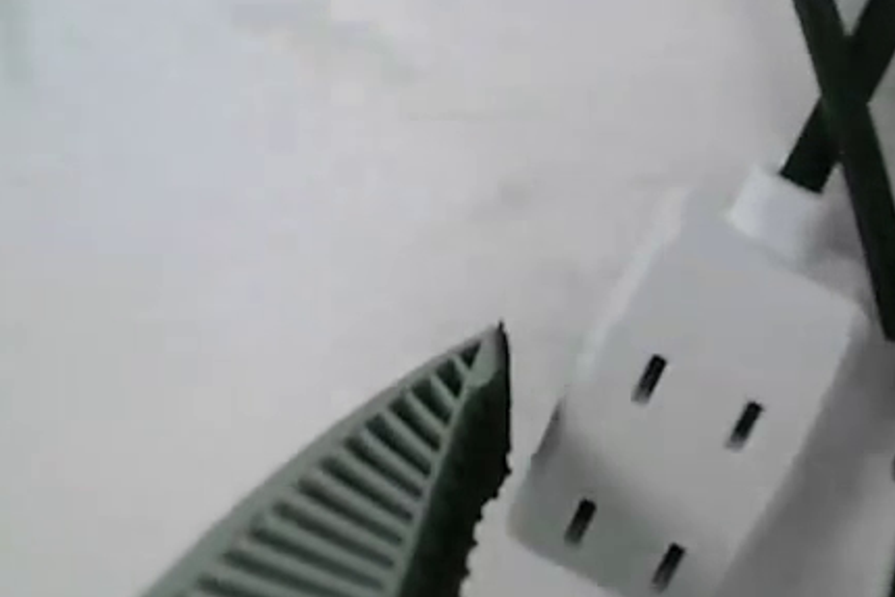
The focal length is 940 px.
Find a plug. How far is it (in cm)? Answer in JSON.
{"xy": [662, 462], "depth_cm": 11.0}
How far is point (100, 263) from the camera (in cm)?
16.5
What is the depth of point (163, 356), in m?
0.166
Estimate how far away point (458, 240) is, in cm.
14.0
